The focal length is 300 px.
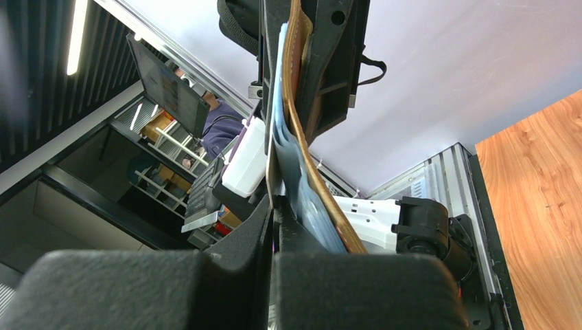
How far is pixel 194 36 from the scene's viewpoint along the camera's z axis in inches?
26.79

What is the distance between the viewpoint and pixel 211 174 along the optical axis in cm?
72.1

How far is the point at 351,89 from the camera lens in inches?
7.94

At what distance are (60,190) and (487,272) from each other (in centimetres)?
428.9

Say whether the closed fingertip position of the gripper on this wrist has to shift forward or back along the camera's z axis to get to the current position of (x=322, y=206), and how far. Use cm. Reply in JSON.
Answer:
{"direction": "back", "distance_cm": 6.0}

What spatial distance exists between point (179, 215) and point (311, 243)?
489.1 centimetres

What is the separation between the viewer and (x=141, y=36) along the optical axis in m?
0.690

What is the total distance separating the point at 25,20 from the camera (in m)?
2.281

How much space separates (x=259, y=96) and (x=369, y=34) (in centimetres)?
44.5

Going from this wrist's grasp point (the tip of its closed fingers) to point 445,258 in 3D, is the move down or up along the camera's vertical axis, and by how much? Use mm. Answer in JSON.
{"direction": "down", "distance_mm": 115}

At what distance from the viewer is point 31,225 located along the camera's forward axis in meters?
3.585

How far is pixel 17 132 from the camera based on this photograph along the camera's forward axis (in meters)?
2.967

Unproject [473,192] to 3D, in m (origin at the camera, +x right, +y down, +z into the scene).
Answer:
(0.355, 0.055, 0.561)

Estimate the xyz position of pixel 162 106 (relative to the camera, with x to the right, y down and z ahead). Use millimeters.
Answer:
(-362, -161, 845)

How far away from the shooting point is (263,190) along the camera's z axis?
513 millimetres

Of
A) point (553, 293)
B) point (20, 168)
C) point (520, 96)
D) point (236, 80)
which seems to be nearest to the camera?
point (553, 293)

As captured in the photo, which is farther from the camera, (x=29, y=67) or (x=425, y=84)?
(x=29, y=67)

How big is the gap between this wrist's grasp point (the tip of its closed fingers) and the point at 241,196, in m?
0.338

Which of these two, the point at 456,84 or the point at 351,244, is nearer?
the point at 351,244

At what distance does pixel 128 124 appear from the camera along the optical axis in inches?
176.88

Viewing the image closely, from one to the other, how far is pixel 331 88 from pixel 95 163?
5.001m

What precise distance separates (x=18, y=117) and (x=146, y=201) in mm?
1997

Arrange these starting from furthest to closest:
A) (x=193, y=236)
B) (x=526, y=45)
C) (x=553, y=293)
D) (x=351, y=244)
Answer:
(x=193, y=236), (x=526, y=45), (x=553, y=293), (x=351, y=244)

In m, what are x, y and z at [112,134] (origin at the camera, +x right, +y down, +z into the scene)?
(-2.671, -0.436, 4.448)

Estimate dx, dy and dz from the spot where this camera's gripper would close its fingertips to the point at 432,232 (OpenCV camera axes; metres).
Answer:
(0.201, 0.073, 0.247)

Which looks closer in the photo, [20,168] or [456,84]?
[456,84]

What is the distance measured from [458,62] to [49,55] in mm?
3418
